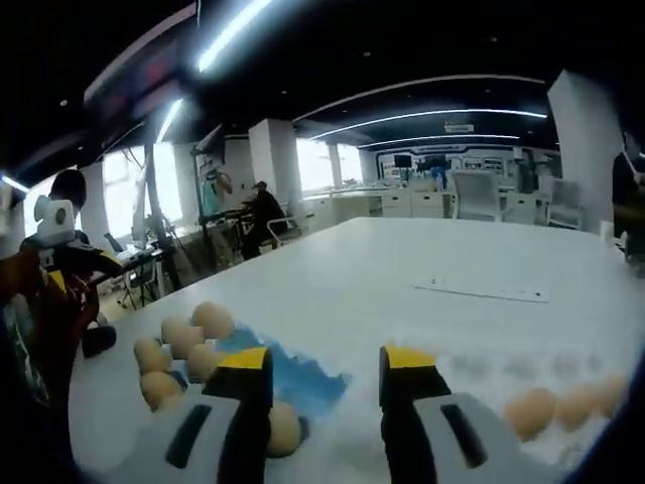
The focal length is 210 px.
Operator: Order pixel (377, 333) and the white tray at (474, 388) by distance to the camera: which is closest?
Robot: white tray at (474, 388)
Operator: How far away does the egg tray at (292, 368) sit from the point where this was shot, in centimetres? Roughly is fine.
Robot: 17
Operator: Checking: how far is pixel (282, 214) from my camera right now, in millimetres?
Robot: 2016
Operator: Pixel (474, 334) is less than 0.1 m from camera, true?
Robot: no
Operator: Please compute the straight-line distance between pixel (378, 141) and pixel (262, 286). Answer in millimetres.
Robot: 6366
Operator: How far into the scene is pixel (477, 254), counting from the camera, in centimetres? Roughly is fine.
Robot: 40
